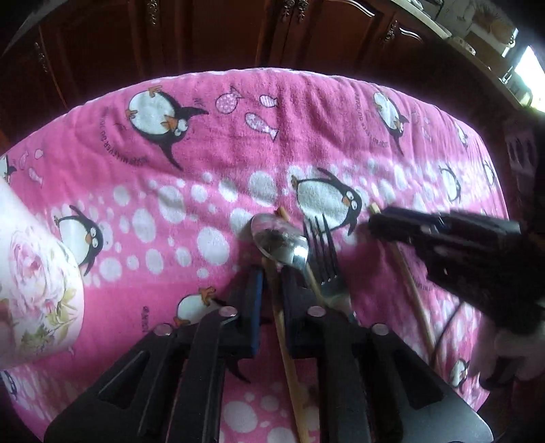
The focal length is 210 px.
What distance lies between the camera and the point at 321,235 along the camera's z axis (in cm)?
14.1

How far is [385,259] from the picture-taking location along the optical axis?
14.2 centimetres

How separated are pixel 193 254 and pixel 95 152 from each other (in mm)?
102

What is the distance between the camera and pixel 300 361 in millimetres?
105

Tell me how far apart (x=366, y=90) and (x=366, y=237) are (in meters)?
0.129

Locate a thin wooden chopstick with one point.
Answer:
(287, 354)

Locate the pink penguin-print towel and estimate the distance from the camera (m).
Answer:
[238, 136], 0.127 m

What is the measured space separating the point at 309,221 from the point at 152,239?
10.5 cm

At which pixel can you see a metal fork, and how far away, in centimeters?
[323,255], 13.6 centimeters

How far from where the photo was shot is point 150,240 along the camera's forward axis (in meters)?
0.117

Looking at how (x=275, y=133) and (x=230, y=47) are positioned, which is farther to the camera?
(x=230, y=47)

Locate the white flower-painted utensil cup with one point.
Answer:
[37,290]

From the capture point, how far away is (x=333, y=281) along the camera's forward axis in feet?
0.429

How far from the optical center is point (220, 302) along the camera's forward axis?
0.113 m

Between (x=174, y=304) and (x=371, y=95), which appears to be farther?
(x=371, y=95)

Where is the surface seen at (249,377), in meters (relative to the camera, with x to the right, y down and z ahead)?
(-0.012, 0.089, 0.098)

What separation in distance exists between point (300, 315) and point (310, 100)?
0.455 feet

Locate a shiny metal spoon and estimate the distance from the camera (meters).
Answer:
(279, 240), 0.126 meters

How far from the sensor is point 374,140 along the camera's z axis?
0.509ft

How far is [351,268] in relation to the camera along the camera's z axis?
13.7cm

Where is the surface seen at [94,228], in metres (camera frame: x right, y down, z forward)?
(-0.124, 0.004, 0.111)

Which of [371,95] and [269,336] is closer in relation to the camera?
[269,336]
